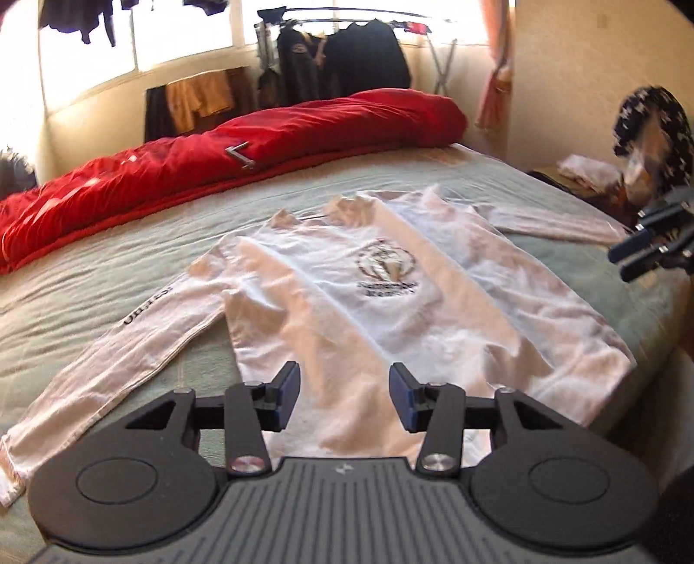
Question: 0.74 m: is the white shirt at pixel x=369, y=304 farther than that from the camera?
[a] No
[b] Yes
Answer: [a] No

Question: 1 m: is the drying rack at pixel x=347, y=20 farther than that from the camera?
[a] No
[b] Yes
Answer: [b] Yes

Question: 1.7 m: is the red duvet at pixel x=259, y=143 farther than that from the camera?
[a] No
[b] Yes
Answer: [a] No

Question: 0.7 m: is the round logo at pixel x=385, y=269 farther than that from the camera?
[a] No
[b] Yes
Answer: [a] No

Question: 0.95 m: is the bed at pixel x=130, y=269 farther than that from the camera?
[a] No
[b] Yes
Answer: [a] No

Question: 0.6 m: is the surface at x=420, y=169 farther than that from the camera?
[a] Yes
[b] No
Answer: [a] Yes

